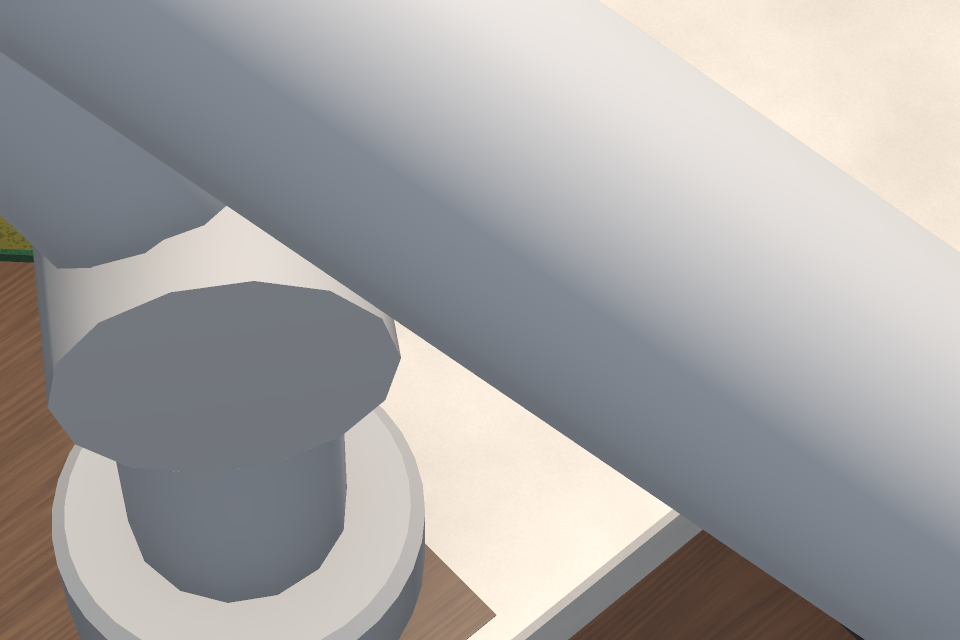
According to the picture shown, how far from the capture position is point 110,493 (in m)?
0.70

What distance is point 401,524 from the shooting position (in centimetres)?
69.4

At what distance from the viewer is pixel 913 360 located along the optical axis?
0.38 metres

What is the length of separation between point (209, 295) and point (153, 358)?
0.085ft

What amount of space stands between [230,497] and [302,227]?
0.842 ft

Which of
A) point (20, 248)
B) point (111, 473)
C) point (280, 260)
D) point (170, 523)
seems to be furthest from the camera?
point (20, 248)

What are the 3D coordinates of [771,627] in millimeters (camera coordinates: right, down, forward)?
(163, 172, 1398)

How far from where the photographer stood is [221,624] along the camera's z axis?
2.219 feet

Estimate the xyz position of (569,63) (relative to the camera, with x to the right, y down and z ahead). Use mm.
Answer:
(14, -39, 377)

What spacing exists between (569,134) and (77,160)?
6.47 inches

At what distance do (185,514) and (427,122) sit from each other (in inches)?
11.47

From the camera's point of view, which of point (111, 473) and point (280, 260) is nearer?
point (280, 260)

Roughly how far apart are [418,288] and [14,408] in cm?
39.3

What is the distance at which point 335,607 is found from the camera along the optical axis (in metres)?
0.68

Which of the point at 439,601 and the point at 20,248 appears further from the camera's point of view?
the point at 20,248

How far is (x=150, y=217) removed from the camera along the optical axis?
1.734 feet

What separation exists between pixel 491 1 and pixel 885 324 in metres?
0.08

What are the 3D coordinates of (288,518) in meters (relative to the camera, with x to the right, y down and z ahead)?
(-0.050, 0.052, 0.652)

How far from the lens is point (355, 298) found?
54.5 centimetres

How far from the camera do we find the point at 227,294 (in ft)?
1.75

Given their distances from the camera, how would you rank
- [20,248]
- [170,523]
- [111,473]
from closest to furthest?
[170,523] < [111,473] < [20,248]

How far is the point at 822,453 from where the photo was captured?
0.38 meters
